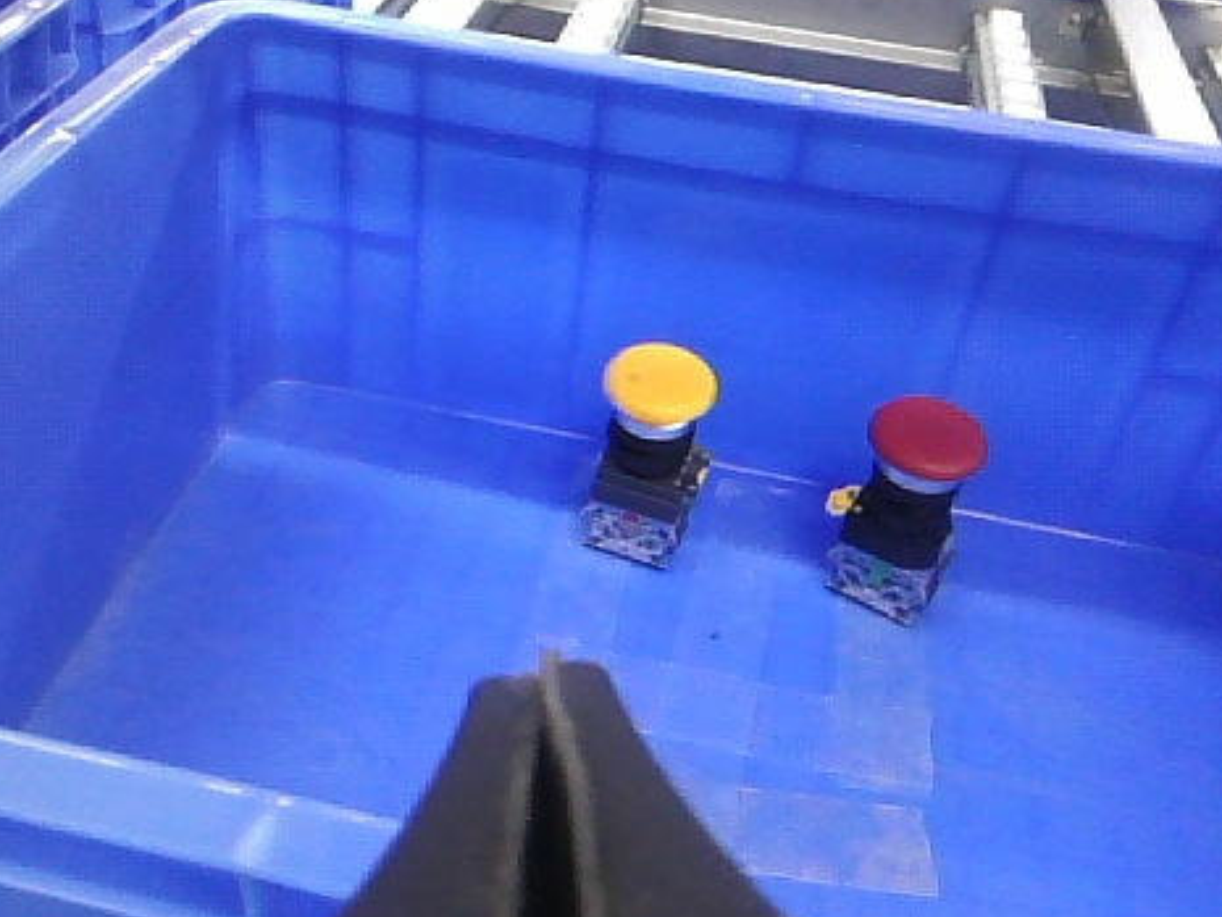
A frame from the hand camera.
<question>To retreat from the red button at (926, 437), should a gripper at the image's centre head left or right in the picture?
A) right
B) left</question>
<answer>B</answer>
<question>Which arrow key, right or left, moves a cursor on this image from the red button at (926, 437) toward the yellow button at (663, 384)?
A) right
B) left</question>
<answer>B</answer>
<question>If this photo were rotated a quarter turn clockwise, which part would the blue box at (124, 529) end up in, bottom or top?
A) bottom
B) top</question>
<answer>B</answer>
